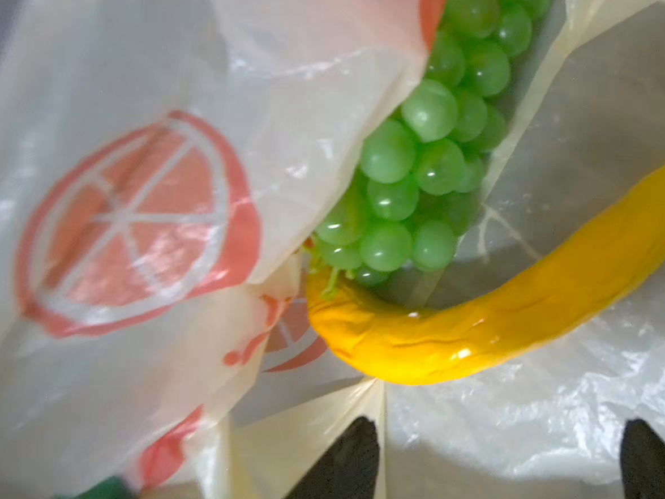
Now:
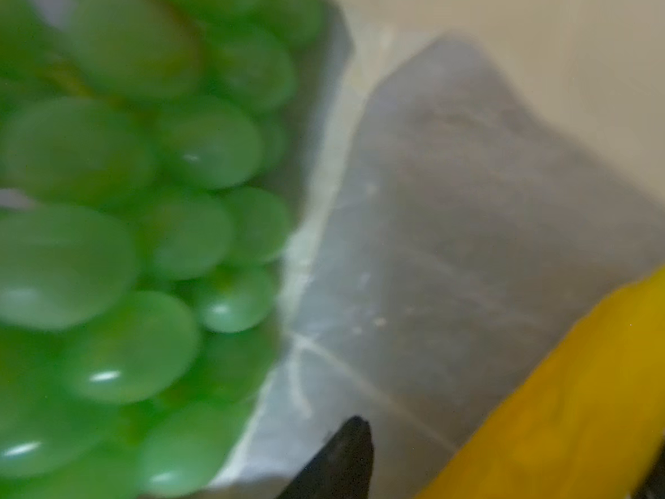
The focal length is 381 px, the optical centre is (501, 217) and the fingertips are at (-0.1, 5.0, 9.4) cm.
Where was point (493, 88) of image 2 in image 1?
[654, 59]
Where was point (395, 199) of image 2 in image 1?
[569, 125]
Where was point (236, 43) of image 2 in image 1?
[509, 15]
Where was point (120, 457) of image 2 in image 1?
[411, 232]
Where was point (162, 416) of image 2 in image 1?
[428, 219]
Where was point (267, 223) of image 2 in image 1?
[495, 128]
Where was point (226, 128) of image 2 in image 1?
[497, 60]
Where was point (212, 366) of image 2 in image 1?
[448, 206]
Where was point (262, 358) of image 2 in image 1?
[468, 216]
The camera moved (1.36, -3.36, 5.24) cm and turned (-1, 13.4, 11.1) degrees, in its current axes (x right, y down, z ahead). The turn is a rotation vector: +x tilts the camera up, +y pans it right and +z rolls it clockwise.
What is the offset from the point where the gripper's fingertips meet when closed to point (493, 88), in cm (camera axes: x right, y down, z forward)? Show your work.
In image 1: (654, 59)
Lens distortion: small, but non-square pixels can throw off triangulation
Depth ≈ 9.7 cm
Right of the camera ≈ -0.2 cm
Down from the camera ≈ -3.1 cm
From the fingertips = (right, down, depth) − fingertips = (-0.2, -3.1, 9.7) − (-0.1, 5.0, 9.4) = (-0.1, -8.1, 0.3) cm
Between the fingers? no
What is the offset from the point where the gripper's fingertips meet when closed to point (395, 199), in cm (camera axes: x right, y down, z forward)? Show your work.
In image 1: (569, 125)
Lens distortion: small, but non-square pixels can throw off triangulation
Depth ≈ 10.2 cm
Right of the camera = (x − centre x) × depth / focal length = (395 − 501) × 10.2 / 381 = -2.8 cm
Down from the camera = (y − centre y) × depth / focal length = (199 − 217) × 10.2 / 381 = -0.5 cm
From the fingertips = (right, down, depth) − fingertips = (-2.8, -0.5, 10.2) − (-0.1, 5.0, 9.4) = (-2.7, -5.5, 0.8) cm
Between the fingers? no
